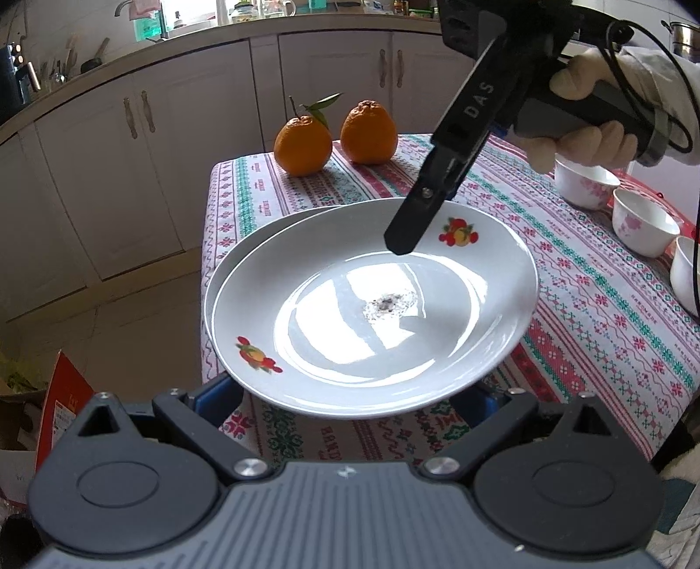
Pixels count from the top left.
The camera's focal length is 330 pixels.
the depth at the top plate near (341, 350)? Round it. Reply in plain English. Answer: 16 cm or so.
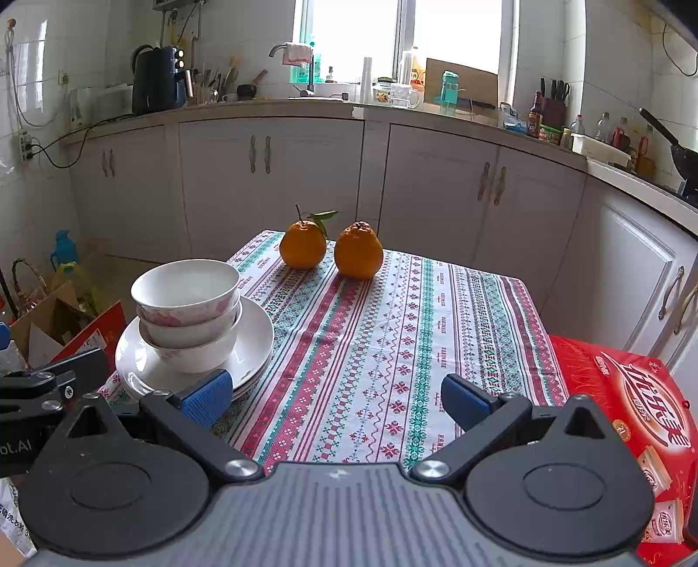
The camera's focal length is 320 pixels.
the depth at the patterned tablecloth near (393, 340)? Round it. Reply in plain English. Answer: 42 cm or so.
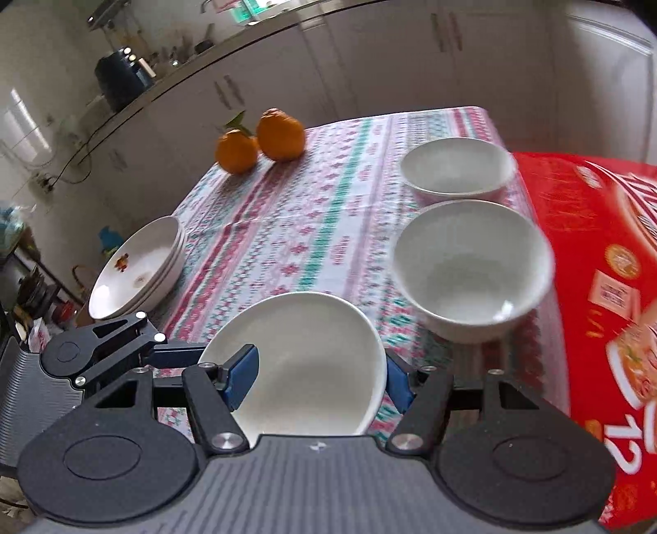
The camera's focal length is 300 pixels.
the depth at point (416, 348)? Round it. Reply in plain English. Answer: 20 cm or so.
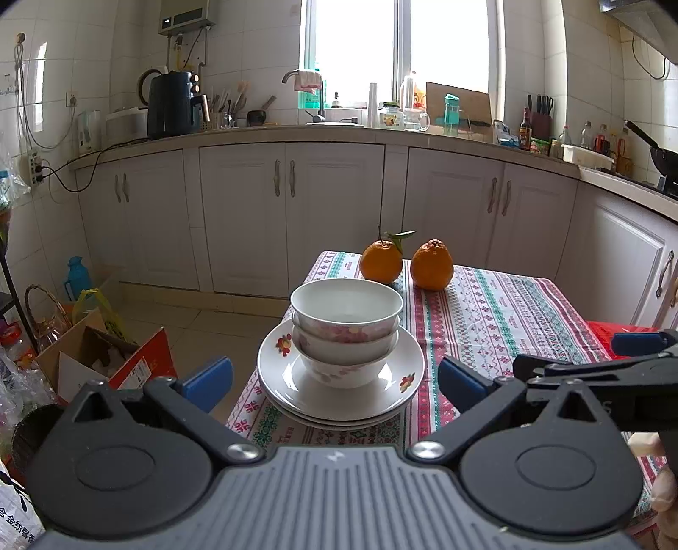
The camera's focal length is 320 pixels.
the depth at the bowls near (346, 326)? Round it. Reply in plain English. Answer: 26 cm or so.
